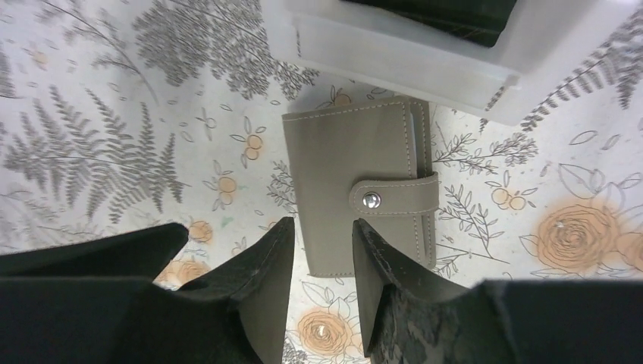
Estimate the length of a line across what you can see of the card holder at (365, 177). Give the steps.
True size ≈ 8.1 cm
Edge pixels: (296, 196), (437, 179)
Size in the image = √((437 − 296)² + (196 − 179)²) = 142 px
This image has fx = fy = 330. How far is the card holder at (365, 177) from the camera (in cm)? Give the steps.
Depth = focal length × true size / size in the image = 330 × 8.1 / 142 = 18.8 cm
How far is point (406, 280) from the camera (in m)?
0.079
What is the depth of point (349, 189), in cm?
18.6
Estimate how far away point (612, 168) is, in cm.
17.1
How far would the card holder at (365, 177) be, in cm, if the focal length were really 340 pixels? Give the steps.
Depth = focal length × true size / size in the image = 340 × 8.1 / 142 = 19.4 cm
